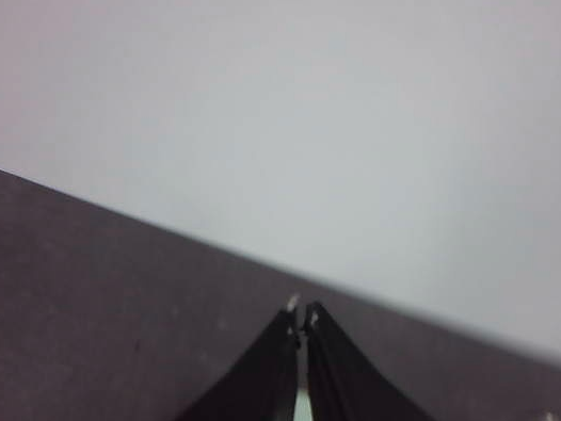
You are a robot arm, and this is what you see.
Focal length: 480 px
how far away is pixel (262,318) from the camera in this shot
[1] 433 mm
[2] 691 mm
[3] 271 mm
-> 2
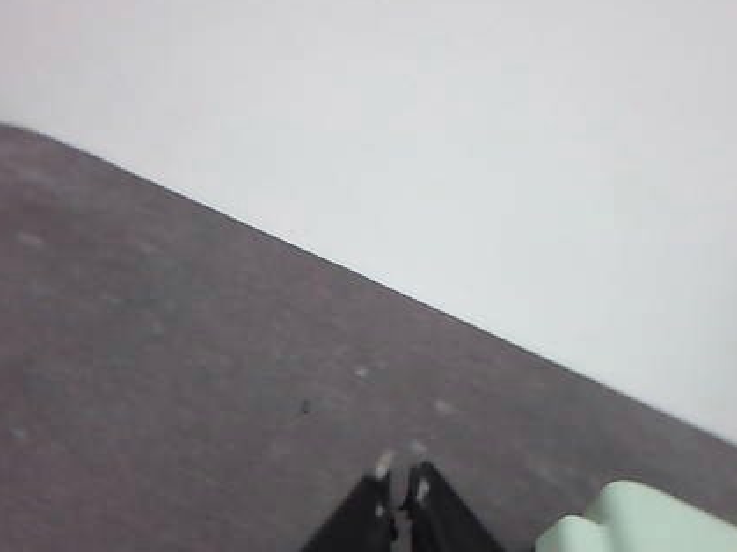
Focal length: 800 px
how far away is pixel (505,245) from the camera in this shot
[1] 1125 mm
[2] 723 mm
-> 2
